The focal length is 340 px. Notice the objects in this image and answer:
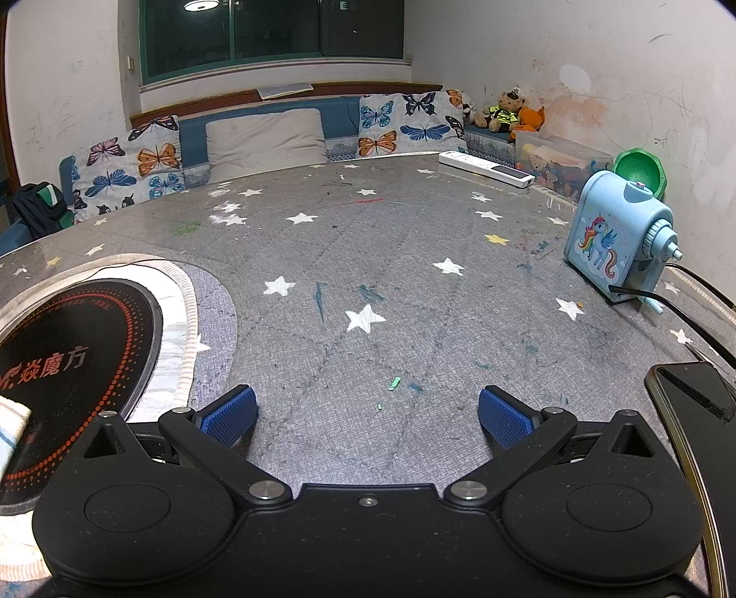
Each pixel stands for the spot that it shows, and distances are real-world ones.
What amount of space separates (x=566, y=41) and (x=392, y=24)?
1716 mm

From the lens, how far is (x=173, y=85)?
1.684 meters

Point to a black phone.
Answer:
[695, 414]

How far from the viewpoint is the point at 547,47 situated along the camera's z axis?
1.253 meters

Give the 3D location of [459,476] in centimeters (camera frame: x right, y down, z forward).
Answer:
(3.7, 7.0, 12.5)

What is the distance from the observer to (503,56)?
154.9cm

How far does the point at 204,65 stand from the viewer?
6.022 feet

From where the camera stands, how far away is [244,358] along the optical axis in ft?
0.586

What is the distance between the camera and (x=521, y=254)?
27.3 cm

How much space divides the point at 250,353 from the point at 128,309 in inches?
4.96

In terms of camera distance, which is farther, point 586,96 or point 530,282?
point 586,96

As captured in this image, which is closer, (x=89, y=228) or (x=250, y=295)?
(x=250, y=295)

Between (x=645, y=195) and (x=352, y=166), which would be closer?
(x=645, y=195)

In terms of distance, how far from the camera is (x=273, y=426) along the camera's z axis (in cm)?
14.4

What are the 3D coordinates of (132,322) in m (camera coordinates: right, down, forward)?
(-0.170, 0.012, 0.204)

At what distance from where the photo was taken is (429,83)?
217.5 cm

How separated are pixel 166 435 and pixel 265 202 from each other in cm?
34.1

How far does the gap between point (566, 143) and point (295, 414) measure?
1.776m
